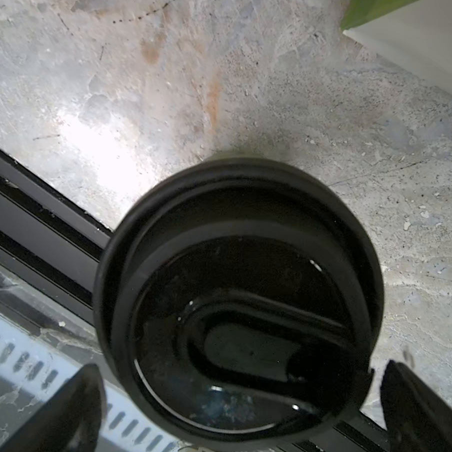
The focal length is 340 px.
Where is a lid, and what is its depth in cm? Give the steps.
Pixel: (236, 310)
Opposite edges: (227, 157), (250, 448)
Size in pixels = √((250 - 227)² + (448 - 157)²) = 292 px
Actual size ≈ 8.2 cm
Depth = focal length × actual size / size in pixels = 340 × 8.2 / 292 = 9.5 cm
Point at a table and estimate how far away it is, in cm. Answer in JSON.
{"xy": [112, 50], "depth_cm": 18.5}
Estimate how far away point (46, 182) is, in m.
0.203
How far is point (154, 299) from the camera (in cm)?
9.0
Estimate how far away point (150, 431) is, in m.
0.248
